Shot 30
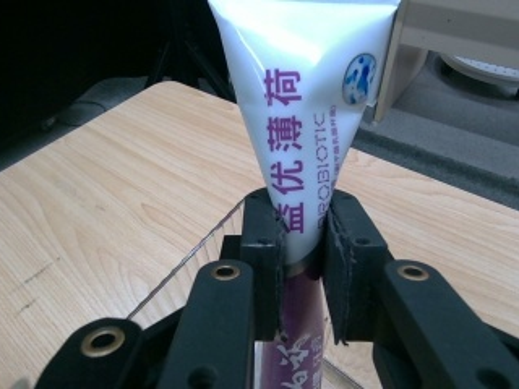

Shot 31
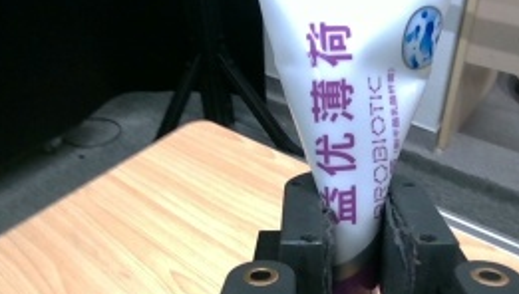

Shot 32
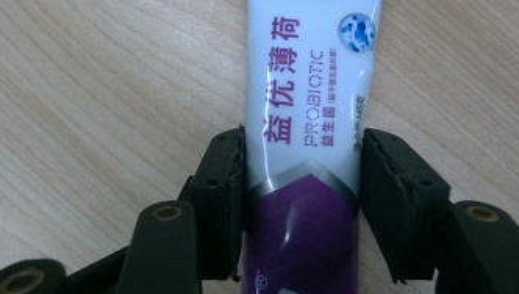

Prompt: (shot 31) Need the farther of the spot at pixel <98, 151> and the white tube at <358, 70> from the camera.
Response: spot at pixel <98, 151>

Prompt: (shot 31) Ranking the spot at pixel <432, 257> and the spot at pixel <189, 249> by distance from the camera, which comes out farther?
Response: spot at pixel <189, 249>

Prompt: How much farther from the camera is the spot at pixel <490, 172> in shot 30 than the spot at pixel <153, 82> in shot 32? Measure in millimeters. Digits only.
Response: 1069

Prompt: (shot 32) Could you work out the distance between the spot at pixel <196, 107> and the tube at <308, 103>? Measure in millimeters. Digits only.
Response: 40

